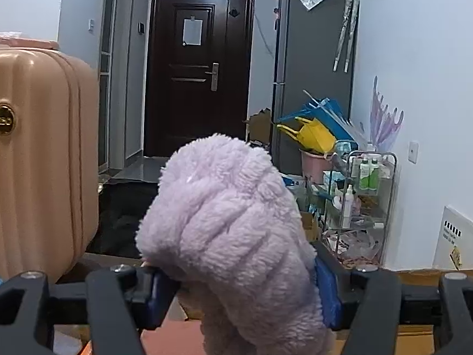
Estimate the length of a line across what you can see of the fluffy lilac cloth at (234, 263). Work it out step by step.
True size ≈ 4.4 cm
Edges: (180, 296), (301, 224)
Size in pixels = √((301 − 180)² + (296 − 224)²) = 141 px
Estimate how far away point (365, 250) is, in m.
1.972
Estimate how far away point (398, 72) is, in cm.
192.8
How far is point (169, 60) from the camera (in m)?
4.582
